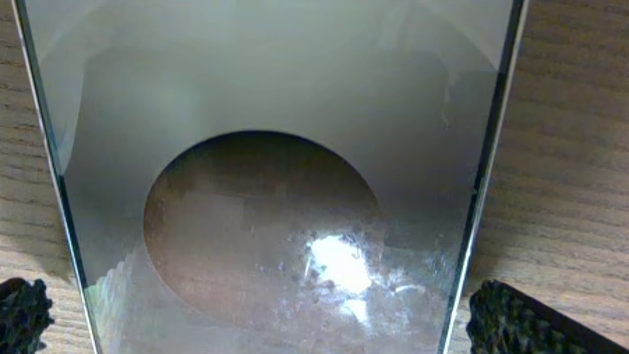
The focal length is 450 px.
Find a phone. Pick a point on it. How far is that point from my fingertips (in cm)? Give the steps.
Where the fingertips would meet: pixel (254, 307), depth ≈ 9.5 cm
Phone: pixel (269, 81), depth ≈ 7.3 cm
Ahead = object depth - fingertip depth = 7.3 - 9.5 = -2.2 cm
Right of the fingertips ≈ 0.3 cm
Down from the fingertips ≈ -4.4 cm
Total distance = √(ahead² + right² + down²) = √((-2.2)² + 0.3² + (-4.4)²) = 4.9 cm
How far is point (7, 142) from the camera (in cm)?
9.2
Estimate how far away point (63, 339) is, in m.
0.12
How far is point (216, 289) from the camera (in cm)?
9.3
